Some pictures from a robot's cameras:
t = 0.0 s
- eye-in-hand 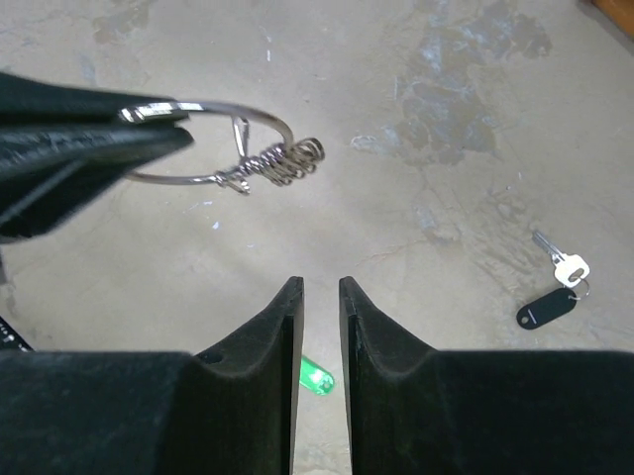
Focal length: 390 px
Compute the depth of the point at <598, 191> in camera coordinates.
around 302 millimetres
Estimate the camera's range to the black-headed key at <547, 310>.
around 310 millimetres
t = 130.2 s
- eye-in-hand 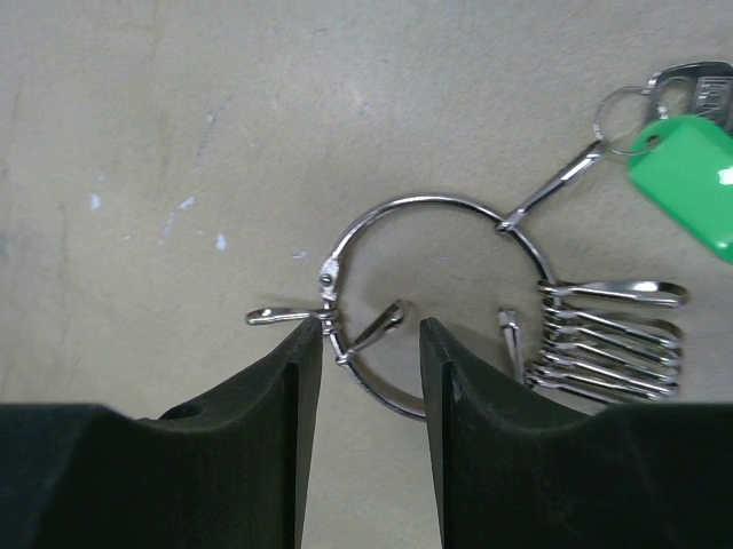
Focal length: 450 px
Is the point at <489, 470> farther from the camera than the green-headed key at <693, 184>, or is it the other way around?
the green-headed key at <693, 184>
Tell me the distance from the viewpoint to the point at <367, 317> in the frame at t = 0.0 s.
around 101 millimetres
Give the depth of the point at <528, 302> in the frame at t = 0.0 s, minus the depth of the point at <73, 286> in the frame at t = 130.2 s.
88 millimetres
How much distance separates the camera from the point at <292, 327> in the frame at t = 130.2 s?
around 185 millimetres
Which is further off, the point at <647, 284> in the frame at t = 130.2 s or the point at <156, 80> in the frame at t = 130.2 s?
the point at <156, 80> in the frame at t = 130.2 s
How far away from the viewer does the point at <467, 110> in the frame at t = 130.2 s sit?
around 136 millimetres
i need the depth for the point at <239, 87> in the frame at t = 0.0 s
around 344 millimetres
